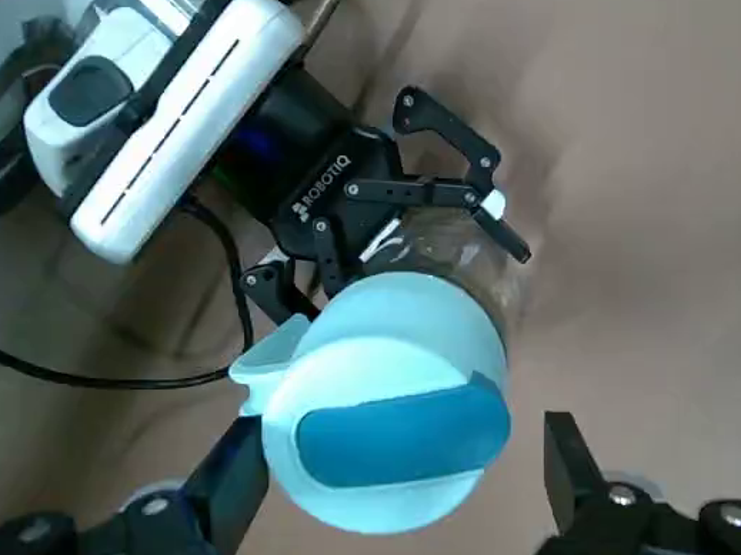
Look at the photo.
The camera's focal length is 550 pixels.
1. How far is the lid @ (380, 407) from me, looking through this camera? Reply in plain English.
Depth: 5.2 in.
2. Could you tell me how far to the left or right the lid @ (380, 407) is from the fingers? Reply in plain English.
Just about 0.2 in left.
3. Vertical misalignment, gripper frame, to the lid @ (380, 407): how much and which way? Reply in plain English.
A correction of 0.6 in up.
